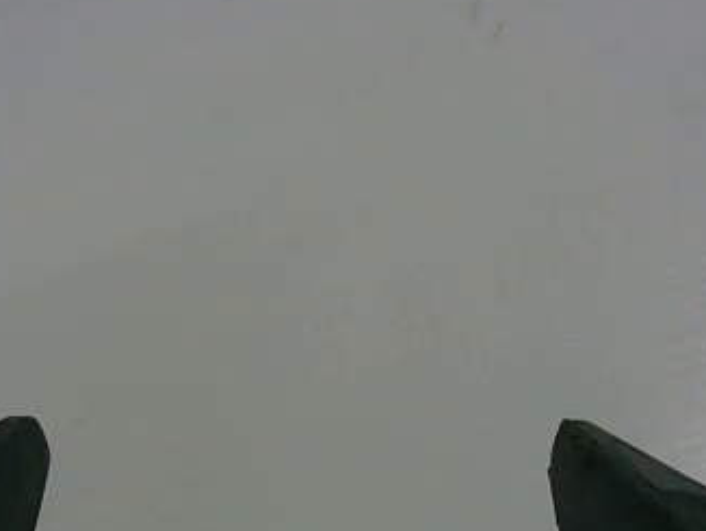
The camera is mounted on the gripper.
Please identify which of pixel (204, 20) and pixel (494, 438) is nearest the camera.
Pixel (494, 438).
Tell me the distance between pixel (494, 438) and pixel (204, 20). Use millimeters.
256 millimeters.
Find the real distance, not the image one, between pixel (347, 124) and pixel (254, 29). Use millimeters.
77 millimeters.
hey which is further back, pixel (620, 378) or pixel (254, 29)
Pixel (254, 29).
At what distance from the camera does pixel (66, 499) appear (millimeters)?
361 millimeters.
